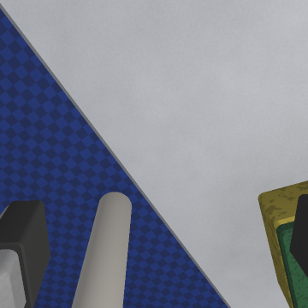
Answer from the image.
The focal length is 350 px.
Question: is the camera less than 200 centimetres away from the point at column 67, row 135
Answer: yep

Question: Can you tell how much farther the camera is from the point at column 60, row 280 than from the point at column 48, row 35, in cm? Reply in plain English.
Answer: 89.7 centimetres, approximately.

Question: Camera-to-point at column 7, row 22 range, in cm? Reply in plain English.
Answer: It's about 75.4 centimetres away.

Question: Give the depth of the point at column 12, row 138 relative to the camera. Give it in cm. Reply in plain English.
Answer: I'd estimate 86.0 centimetres.

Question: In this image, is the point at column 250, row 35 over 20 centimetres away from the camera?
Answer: nope

